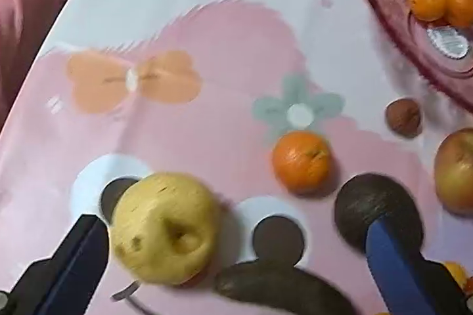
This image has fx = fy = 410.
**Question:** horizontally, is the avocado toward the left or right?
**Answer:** Right.

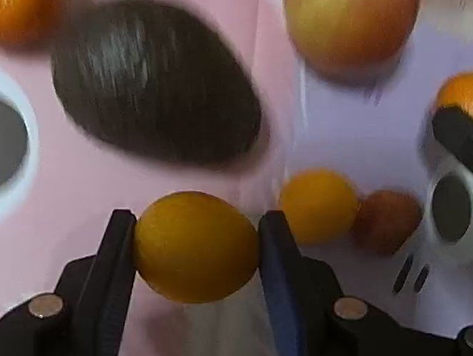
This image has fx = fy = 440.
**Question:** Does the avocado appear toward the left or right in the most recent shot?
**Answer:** Left.

